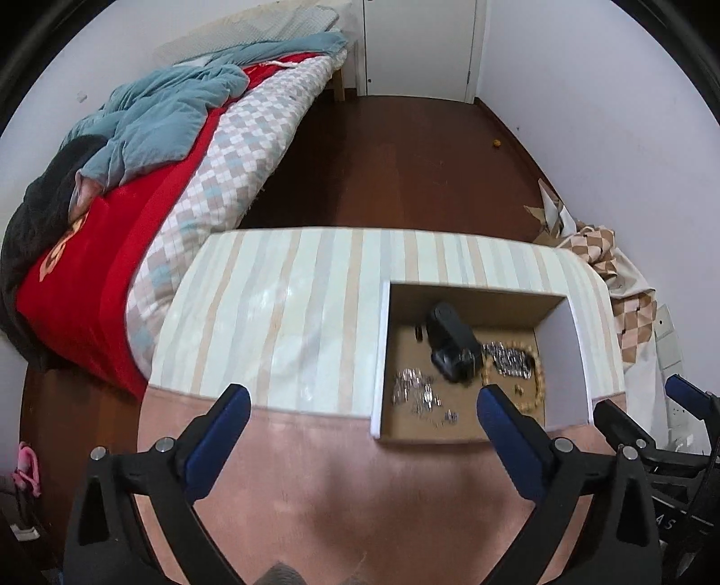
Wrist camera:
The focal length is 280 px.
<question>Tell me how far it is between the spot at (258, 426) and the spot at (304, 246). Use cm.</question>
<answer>21.2 centimeters</answer>
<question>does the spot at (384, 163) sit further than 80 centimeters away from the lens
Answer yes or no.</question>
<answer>yes</answer>
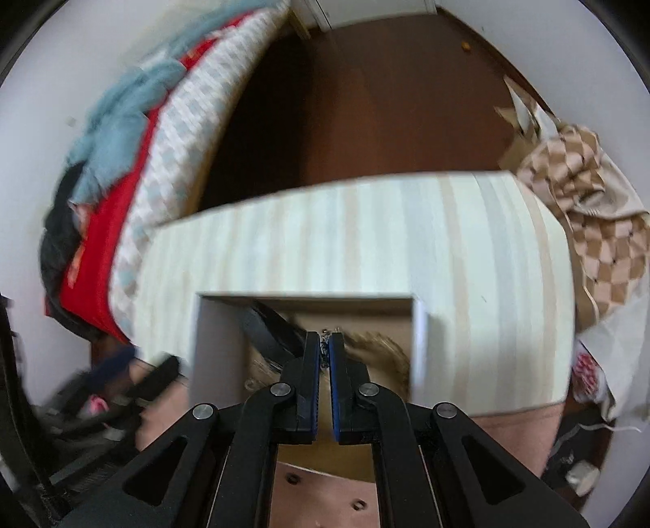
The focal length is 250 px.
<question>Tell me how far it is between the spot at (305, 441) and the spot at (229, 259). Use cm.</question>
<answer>25.1 centimeters</answer>
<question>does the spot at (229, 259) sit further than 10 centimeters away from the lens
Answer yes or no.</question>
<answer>yes</answer>
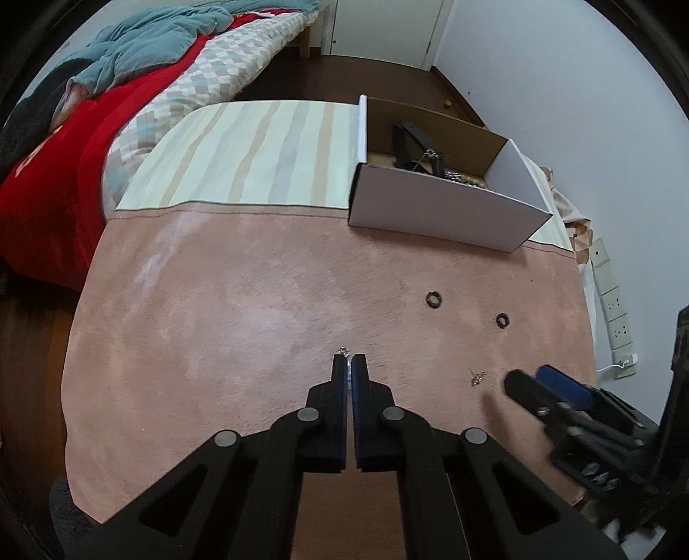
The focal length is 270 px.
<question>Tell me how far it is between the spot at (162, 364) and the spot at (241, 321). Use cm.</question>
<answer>7.2 centimeters</answer>
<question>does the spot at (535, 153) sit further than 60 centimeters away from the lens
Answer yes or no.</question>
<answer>yes</answer>
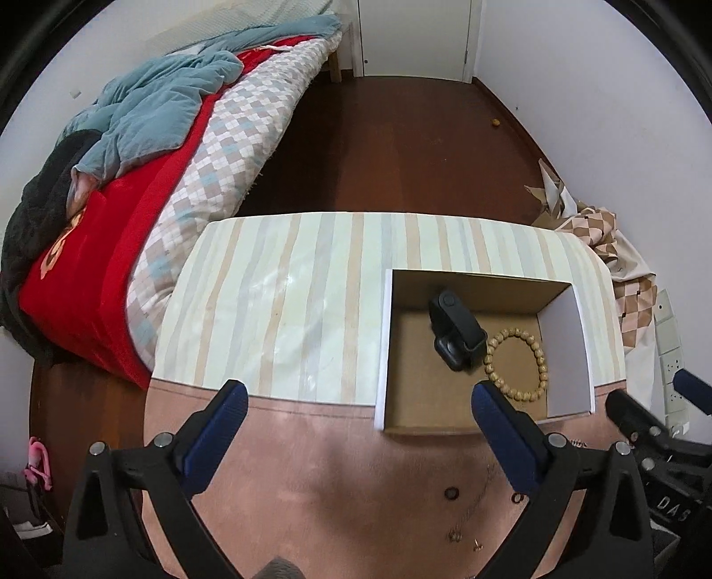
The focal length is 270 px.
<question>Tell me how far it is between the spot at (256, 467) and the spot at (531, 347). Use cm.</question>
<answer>29.3 centimeters</answer>
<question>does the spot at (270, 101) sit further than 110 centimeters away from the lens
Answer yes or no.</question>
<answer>no</answer>
